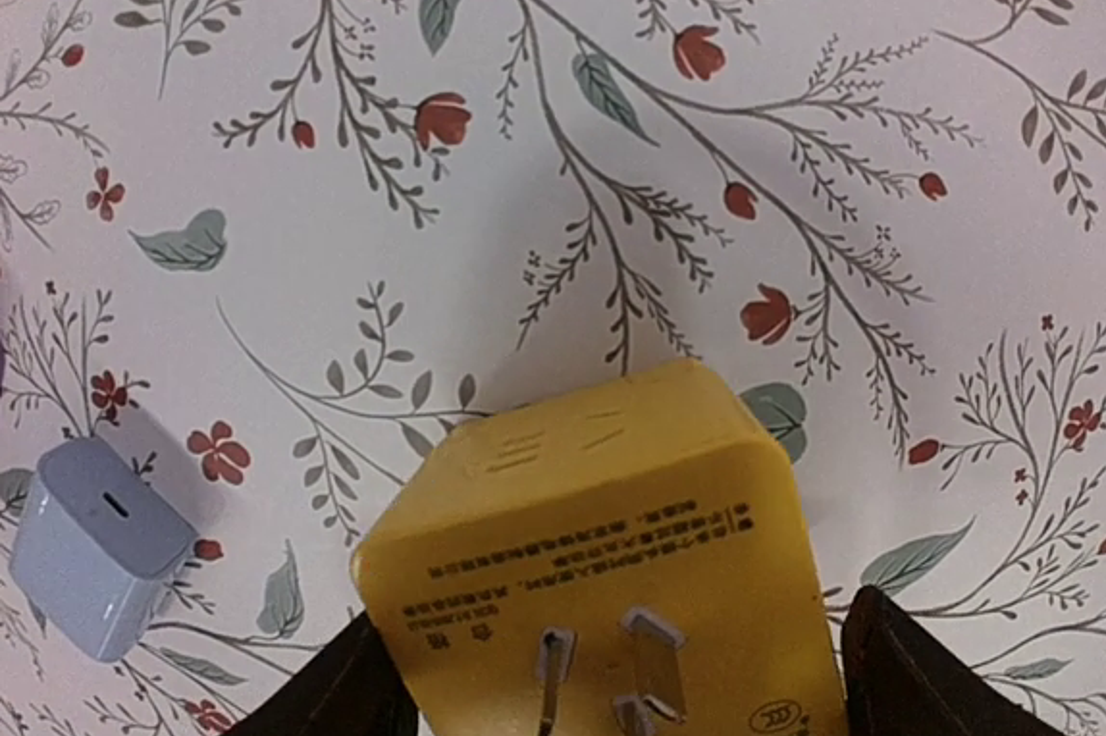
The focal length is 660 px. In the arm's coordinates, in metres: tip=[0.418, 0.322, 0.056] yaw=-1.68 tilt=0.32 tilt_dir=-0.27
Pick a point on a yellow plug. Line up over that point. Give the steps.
Yellow plug: pixel (605, 575)
Spot straight below the gripper: (627, 630)
Error right in the picture ≈ -0.003 m
Error up in the picture ≈ 0.019 m
Picture right, in the arm's axes = (cos(yaw), sin(yaw)) = (cos(-1.68), sin(-1.68)) = (-0.109, -0.994)
Picture up, in the arm's axes = (-sin(yaw), cos(yaw)) = (0.994, -0.109)
Move = error right · picture right + error up · picture up = -0.003 · (-0.109, -0.994) + 0.019 · (0.994, -0.109) = (0.019, 0.001) m
Target = tip + move = (0.418, 0.322) + (0.019, 0.001) = (0.437, 0.323) m
Distance to move = √(0.019² + 0.001²) = 0.019 m
Lined up before moving (within 0.02 m)? 0.019 < 0.02, so yes
